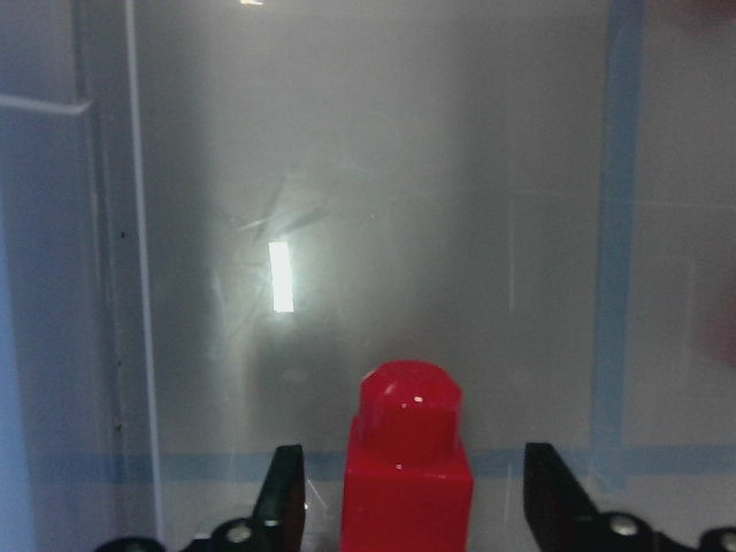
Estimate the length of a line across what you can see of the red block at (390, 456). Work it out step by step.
Physical size ≈ 3.0 cm
Endpoints: (347, 456), (465, 456)
Apparent size = 465 - 347 = 118 px
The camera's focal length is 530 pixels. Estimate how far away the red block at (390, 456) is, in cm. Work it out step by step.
Distance from the camera = focal length · physical size / apparent size = 530 · 3.0 / 118 = 13.5 cm
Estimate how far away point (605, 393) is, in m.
0.164
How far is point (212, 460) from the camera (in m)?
0.168
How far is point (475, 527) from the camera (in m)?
0.172
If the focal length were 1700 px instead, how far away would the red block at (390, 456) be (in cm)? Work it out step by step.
Distance from the camera = focal length · physical size / apparent size = 1700 · 3.0 / 118 = 43.2 cm
